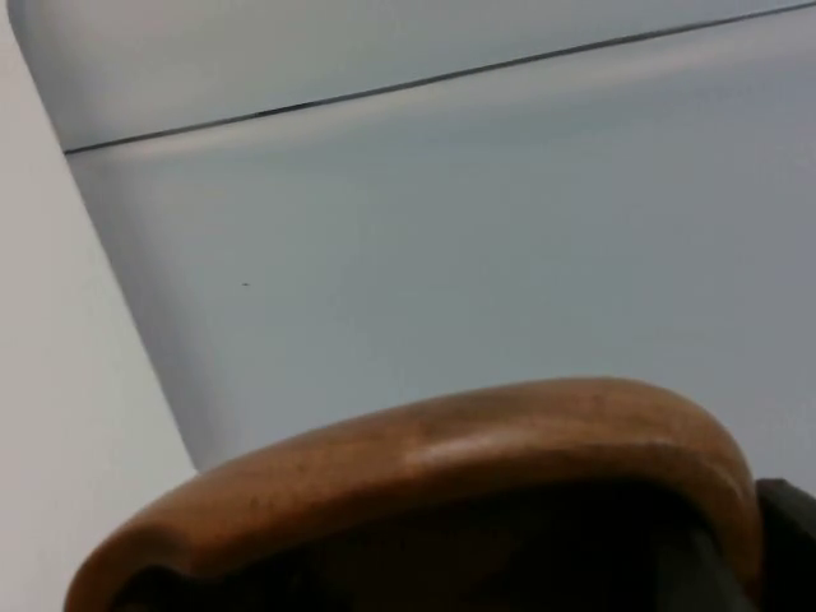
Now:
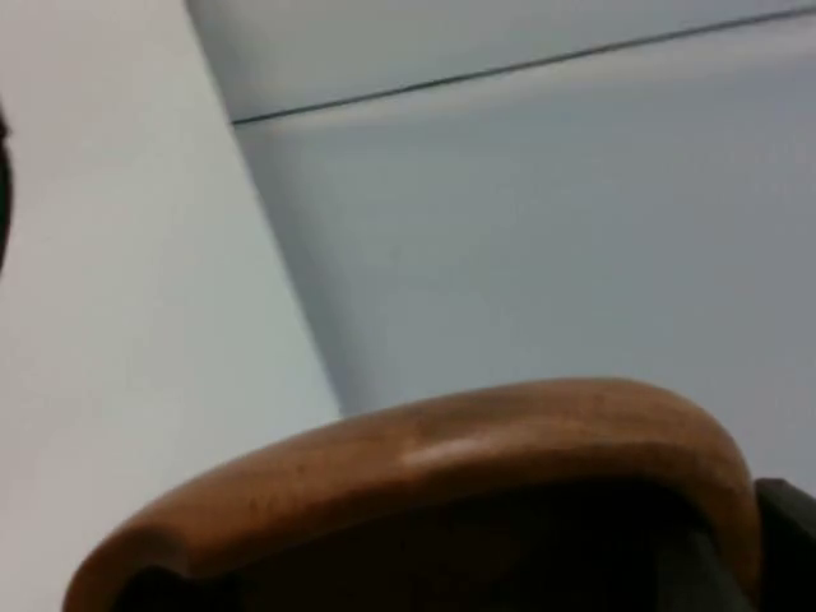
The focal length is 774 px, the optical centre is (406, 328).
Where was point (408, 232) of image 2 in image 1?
[258, 263]
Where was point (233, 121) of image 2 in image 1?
[66, 151]
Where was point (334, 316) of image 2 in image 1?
[185, 350]
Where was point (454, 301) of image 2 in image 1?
[308, 331]
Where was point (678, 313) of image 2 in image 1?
[520, 336]
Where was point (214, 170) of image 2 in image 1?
[45, 201]
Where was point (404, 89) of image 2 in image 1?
[247, 120]
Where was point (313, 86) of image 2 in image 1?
[151, 114]
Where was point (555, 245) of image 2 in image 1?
[403, 273]
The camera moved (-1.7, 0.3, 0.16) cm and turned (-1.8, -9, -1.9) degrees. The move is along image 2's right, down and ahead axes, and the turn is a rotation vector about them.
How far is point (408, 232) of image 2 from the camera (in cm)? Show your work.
Match in image 1: (258, 263)
Lens distortion: small
Corrected for the turn = (258, 263) rotated by (1.8, 9, 1.9) degrees = (384, 237)
Disparity in x = 384 - 408 = -24 px
Pixels from centre = 384 - 406 = -22 px
Depth = (focal length * move right - pixels from centre * move ahead) / disparity = (774 * (-1.7) - (-22) * 0.16) / (-24) = (-1315.8 - (-3.52)) / (-24) = -1312.28 / (-24) = 54.7 cm
